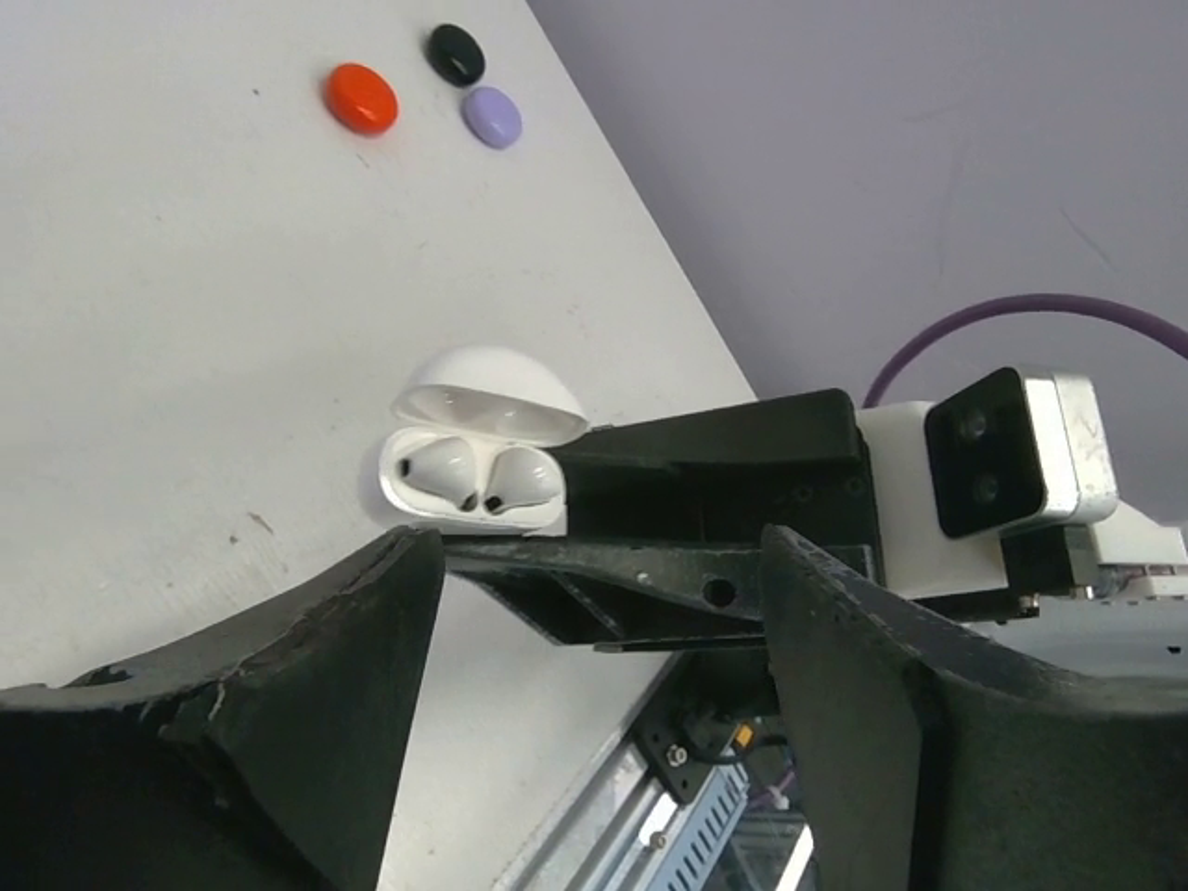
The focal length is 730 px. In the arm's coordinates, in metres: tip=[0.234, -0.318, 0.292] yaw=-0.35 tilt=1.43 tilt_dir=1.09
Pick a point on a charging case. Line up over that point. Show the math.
Charging case: pixel (492, 398)
Where the gripper would land: (202, 703)
Error right in the image: about -0.023 m (as if seen from straight overhead; perspective puts the point's pixel right of the landing spot)
Error up in the image: about 0.030 m
Image right, in the arm's axes = (cos(yaw), sin(yaw)) = (cos(-0.35), sin(-0.35)) = (0.939, -0.343)
Image up, in the arm's axes = (-sin(yaw), cos(yaw)) = (0.343, 0.939)
Move = error right * image right + error up * image up = -0.023 * (0.939, -0.343) + 0.030 * (0.343, 0.939) = (-0.011, 0.036) m
New position = tip + move = (0.234, -0.318) + (-0.011, 0.036) = (0.223, -0.282) m
Length of the move = sqrt((-0.011)^2 + 0.036^2) = 0.038 m
Lined up already (within 0.02 m)? 0.038 >= 0.02, so no
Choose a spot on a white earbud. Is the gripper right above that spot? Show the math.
White earbud: pixel (526, 481)
Where the gripper would land: (202, 703)
Error right in the image: about -0.007 m (as if seen from straight overhead; perspective puts the point's pixel right of the landing spot)
Error up in the image: about 0.018 m
Image right, in the arm's axes = (cos(yaw), sin(yaw)) = (cos(-0.35), sin(-0.35)) = (0.939, -0.343)
Image up, in the arm's axes = (-sin(yaw), cos(yaw)) = (0.343, 0.939)
Move = error right * image right + error up * image up = -0.007 * (0.939, -0.343) + 0.018 * (0.343, 0.939) = (0.000, 0.019) m
New position = tip + move = (0.234, -0.318) + (0.000, 0.019) = (0.234, -0.299) m
Length of the move = sqrt(0.000^2 + 0.019^2) = 0.019 m
Lined up (within 0.02 m)? 0.019 < 0.02, so yes
